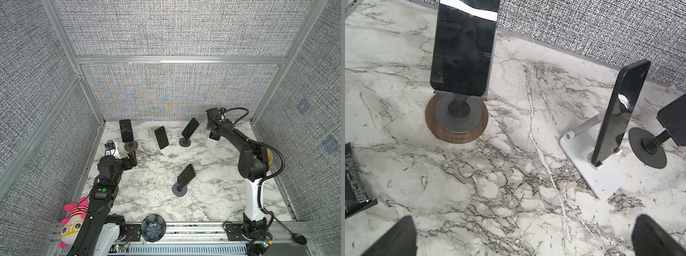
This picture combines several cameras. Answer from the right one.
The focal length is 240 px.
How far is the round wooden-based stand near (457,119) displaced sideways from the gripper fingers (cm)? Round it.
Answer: 9 cm left.
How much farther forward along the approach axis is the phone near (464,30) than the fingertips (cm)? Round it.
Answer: Approx. 24 cm.
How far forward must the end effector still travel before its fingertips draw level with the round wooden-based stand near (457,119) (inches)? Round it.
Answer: Approx. 9 in.
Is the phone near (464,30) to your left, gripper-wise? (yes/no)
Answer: Yes.
